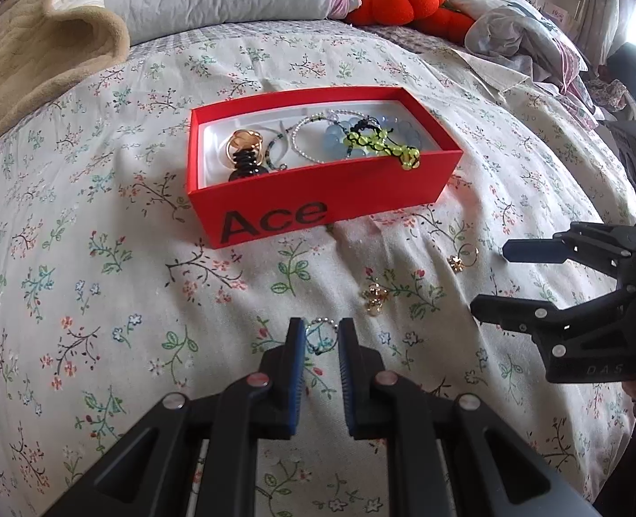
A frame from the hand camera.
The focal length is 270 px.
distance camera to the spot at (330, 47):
35 centimeters
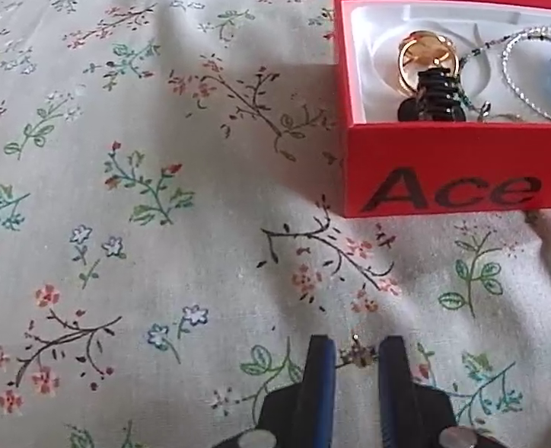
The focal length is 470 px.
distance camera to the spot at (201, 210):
19 centimeters
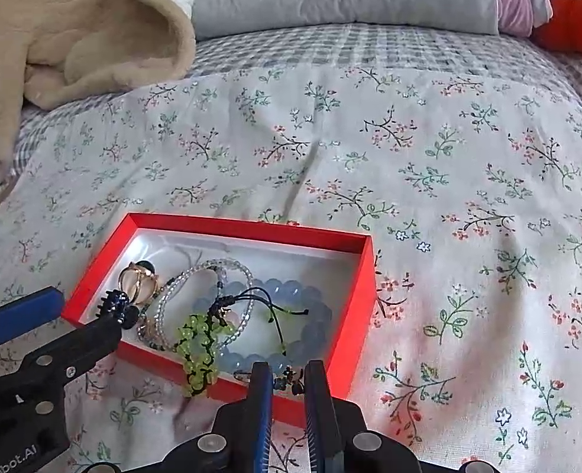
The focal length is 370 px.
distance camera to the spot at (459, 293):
21 centimeters
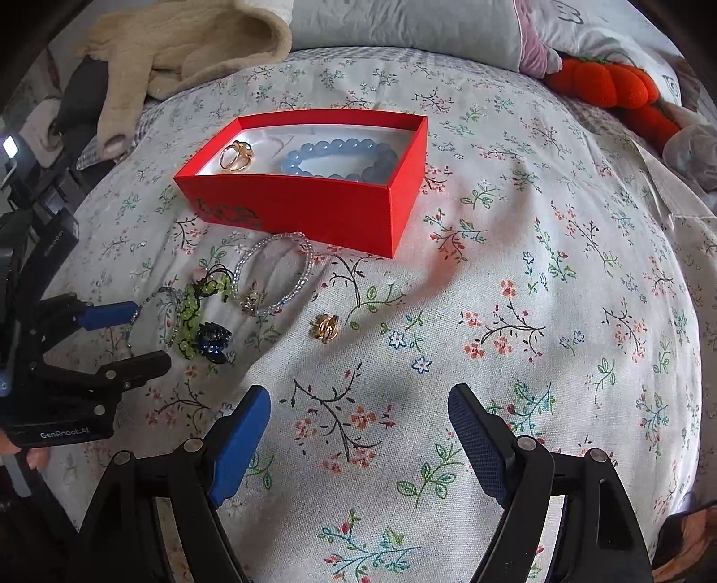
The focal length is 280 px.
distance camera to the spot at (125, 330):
17 centimeters
